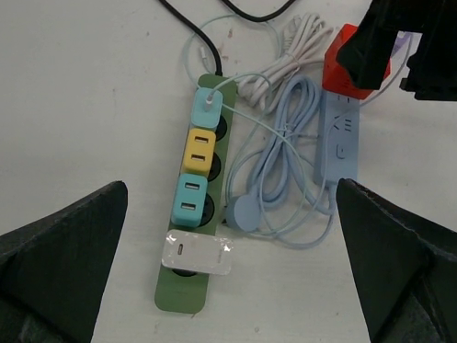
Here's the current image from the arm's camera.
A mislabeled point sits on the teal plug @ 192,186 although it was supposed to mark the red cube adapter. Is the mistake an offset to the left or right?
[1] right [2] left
2
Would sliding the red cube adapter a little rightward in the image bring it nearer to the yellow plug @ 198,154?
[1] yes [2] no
2
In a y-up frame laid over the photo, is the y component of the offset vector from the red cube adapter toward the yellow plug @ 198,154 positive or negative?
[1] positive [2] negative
2
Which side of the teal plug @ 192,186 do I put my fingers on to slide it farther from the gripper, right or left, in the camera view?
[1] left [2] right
2
